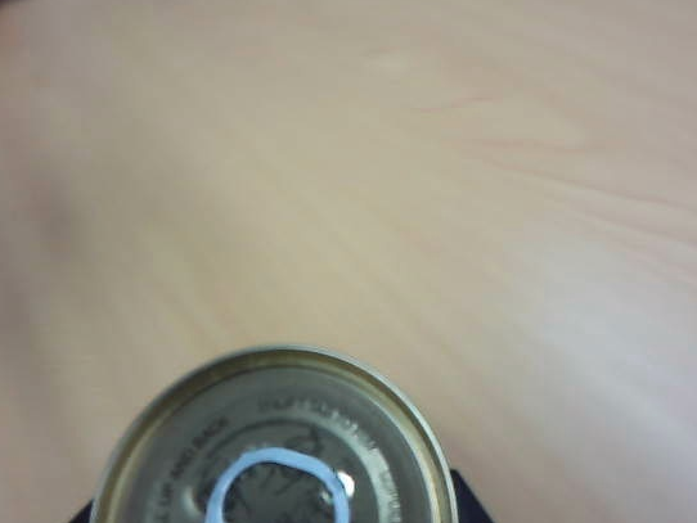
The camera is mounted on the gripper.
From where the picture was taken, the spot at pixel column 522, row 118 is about 315 millimeters away.
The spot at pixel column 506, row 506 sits 191 millimeters from the camera.
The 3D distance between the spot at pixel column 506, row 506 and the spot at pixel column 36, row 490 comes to 179 millimeters.
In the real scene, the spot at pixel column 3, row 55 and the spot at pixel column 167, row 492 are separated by 548 millimeters, point to point.
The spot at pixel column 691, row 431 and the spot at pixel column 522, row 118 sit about 180 millimeters from each other.
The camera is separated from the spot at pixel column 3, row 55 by 513 millimeters.
